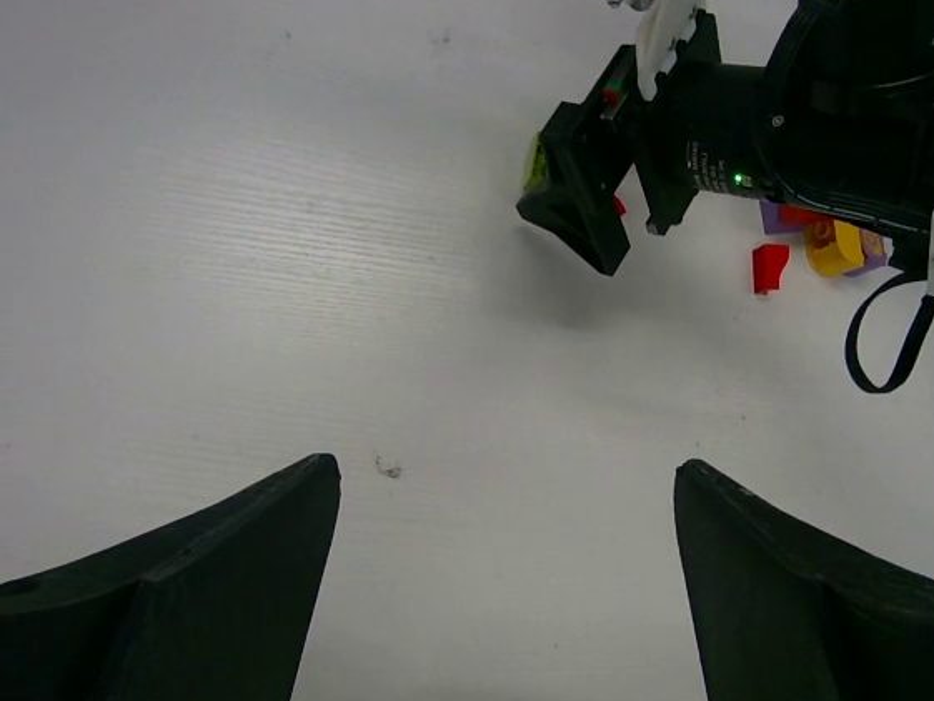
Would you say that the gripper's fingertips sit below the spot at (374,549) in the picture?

no

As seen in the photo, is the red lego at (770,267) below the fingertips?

no

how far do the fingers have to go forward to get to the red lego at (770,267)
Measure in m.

0.263 m

